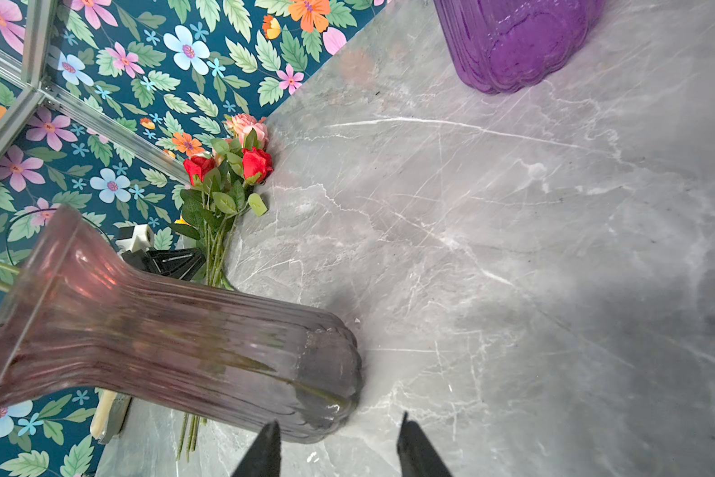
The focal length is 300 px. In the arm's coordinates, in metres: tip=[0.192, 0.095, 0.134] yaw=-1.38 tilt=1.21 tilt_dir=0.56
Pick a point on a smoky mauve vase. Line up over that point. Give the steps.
Smoky mauve vase: at (240, 359)
Where the gripper would land: (487, 462)
Error right in the picture ≈ -0.098 m
Error up in the picture ≈ 0.050 m
Picture right, in the arm's axes = (cos(yaw), sin(yaw)) = (cos(-1.38), sin(-1.38)) = (0.190, -0.982)
Picture up, in the arm's axes = (-sin(yaw), cos(yaw)) = (0.982, 0.190)
Move = error right × picture right + error up × picture up = -0.098 × (0.190, -0.982) + 0.050 × (0.982, 0.190) = (0.030, 0.106) m
Goal = tip + move = (0.192, 0.095) + (0.030, 0.106) = (0.222, 0.201) m
Distance to move = √(0.030² + 0.106²) = 0.110 m
Lined up before moving (within 0.02 m)? 0.110 ≥ 0.02, so no
